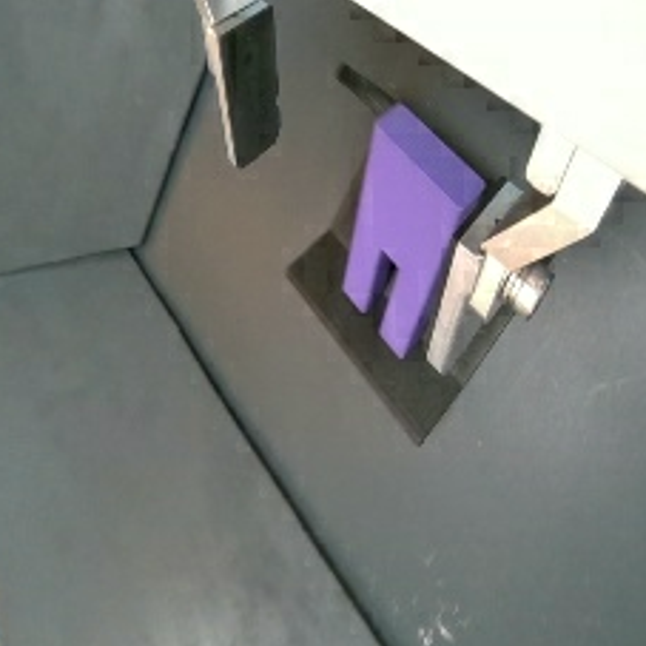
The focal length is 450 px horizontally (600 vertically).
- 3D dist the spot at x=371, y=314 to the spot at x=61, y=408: 27.2 centimetres
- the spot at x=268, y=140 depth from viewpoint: 16.6 centimetres
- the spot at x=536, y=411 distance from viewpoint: 25.7 centimetres
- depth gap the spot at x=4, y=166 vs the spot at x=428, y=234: 16.4 centimetres
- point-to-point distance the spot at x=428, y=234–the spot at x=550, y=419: 11.7 centimetres
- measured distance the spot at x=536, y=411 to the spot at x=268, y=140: 19.2 centimetres
